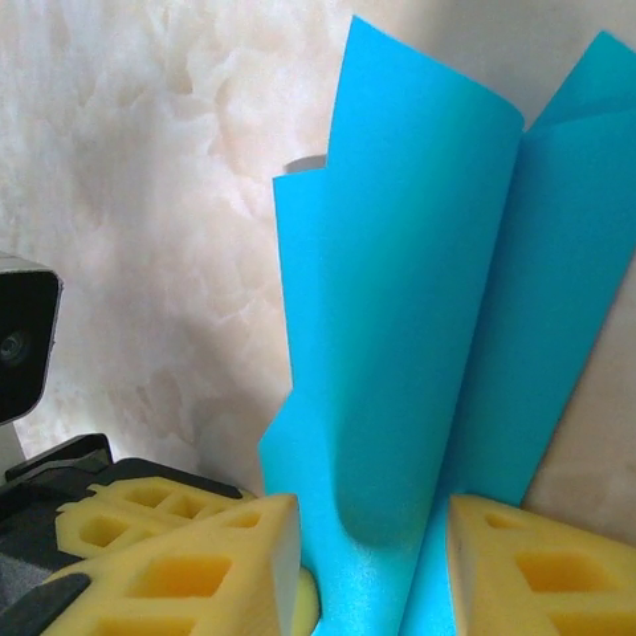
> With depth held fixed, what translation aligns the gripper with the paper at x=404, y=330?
5 millimeters right and 37 millimeters up
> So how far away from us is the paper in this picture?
80 millimeters
